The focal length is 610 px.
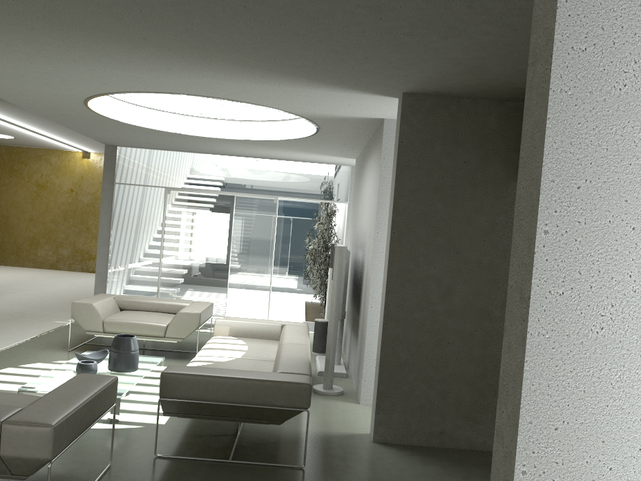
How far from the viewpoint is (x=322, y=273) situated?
1040 centimetres

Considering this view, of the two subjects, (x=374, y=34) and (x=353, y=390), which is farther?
(x=353, y=390)

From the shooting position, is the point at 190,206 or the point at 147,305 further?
the point at 190,206

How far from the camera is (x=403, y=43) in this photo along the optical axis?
3.55m

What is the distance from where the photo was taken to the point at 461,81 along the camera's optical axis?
4256 millimetres

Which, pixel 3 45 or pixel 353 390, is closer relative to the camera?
pixel 3 45

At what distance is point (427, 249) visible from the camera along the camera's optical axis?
4729 millimetres

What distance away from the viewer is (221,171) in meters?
9.67

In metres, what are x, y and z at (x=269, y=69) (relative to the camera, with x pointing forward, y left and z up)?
(4.34, 0.36, 1.21)

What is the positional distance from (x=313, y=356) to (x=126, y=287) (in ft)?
11.7

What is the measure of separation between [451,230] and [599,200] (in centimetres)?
297

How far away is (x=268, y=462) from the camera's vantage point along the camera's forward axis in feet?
13.5

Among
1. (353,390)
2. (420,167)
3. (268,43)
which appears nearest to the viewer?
(268,43)

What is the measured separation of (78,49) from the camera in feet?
13.8

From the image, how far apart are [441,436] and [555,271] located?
3311 mm

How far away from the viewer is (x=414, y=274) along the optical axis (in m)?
4.73

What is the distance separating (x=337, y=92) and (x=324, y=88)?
17 centimetres

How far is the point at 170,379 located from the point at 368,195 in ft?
10.9

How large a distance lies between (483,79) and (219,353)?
10.5 ft

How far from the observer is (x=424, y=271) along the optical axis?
186 inches

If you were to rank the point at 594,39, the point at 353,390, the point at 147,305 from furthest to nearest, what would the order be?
1. the point at 147,305
2. the point at 353,390
3. the point at 594,39

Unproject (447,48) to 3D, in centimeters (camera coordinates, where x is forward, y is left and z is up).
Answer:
(356, -73, 111)

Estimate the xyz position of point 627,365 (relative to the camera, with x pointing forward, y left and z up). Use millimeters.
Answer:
(1783, -888, -363)
